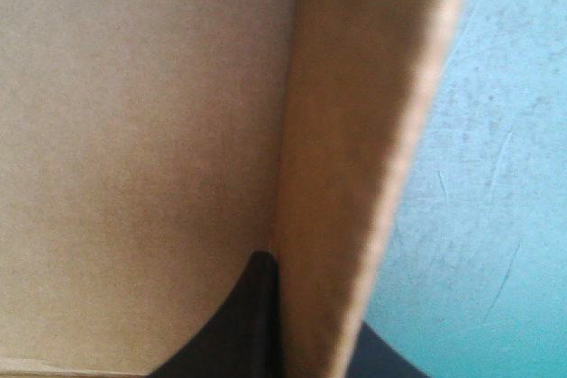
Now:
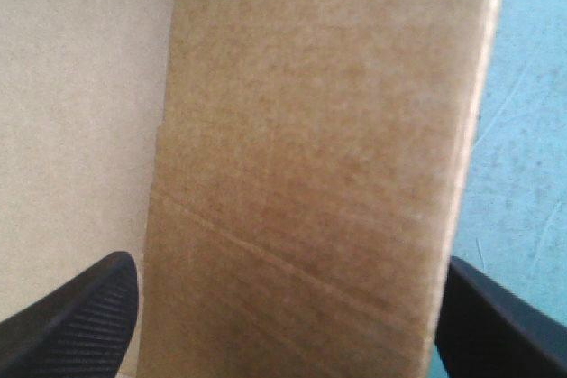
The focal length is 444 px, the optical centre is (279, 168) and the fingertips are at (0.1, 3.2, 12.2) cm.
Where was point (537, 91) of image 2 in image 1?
[486, 31]
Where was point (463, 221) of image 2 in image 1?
[426, 155]
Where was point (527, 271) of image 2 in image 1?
[485, 198]
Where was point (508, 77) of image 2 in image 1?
[460, 19]
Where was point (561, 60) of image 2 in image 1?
[505, 2]
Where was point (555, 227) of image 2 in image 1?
[508, 156]
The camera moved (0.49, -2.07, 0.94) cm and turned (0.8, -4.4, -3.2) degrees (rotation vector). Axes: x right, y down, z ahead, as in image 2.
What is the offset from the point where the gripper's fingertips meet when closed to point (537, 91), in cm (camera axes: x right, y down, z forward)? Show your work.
Same point in image 1: (486, 31)
Lens distortion: small
Corrected for the turn = (486, 31) rotated by (-0.8, 4.4, 3.2) degrees = (536, 45)
Shift in y = 45 - 91 = -46 px
Pixels from centre = 45 - 168 = -123 px
Depth = (focal length * move down - pixels from centre * move ahead) / shift = (444 * (-2.07) - (-123) * 0.94) / (-46) = (-919.08 - (-115.62)) / (-46) = -803.46 / (-46) = 17.5 cm
Right of the camera ~ 10.0 cm
Down from the camera ~ -3.0 cm
Offset = (right, down, depth) - fingertips = (10.0, -3.0, 17.5) - (0.1, 3.2, 12.2) = (9.9, -6.2, 5.3) cm
Would closing now pinch that exact spot? no
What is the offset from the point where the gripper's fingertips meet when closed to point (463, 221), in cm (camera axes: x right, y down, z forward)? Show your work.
Same point in image 1: (426, 155)
Lens distortion: small
Corrected for the turn = (426, 155) rotated by (-0.8, 4.4, 3.2) degrees = (465, 170)
Shift in y = 170 - 221 = -51 px
Pixels from centre = 170 - 168 = 2 px
Depth = (focal length * move down - pixels from centre * move ahead) / shift = (444 * (-2.07) - 2 * 0.94) / (-51) = (-919.08 - 1.88) / (-51) = -920.96 / (-51) = 18.1 cm
Right of the camera = (x - centre x) * depth / focal length = (463 - 279) * 18.1 / 444 = 7.5 cm
Down from the camera = (y - centre y) * depth / focal length = (221 - 168) * 18.1 / 444 = 2.2 cm
Offset = (right, down, depth) - fingertips = (7.5, 2.2, 18.1) - (0.1, 3.2, 12.2) = (7.4, -1.0, 5.9) cm
Would closing now pinch that exact spot? no
